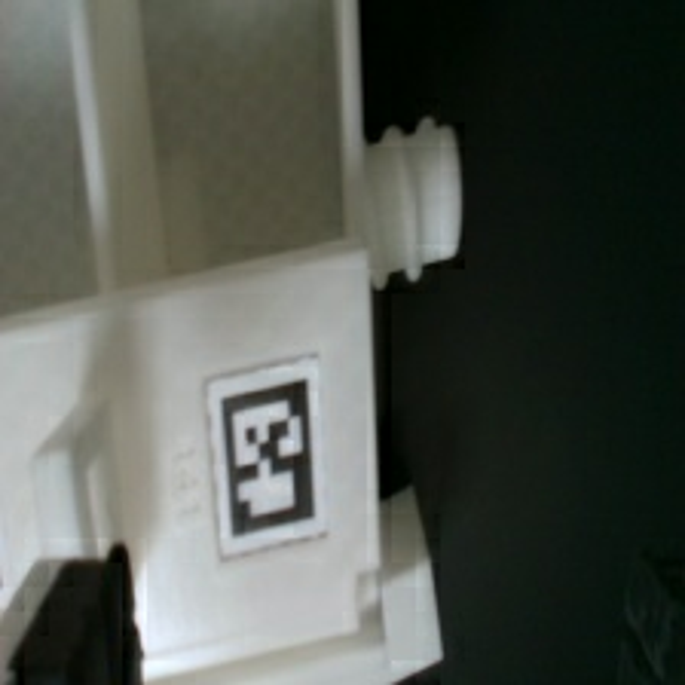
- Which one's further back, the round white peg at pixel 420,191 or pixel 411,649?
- pixel 411,649
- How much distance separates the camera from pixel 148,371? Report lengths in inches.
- 4.3 in
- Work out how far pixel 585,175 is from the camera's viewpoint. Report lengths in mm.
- 165 mm
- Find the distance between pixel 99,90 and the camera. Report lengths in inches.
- 4.6 in
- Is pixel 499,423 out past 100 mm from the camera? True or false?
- true
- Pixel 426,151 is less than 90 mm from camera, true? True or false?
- false
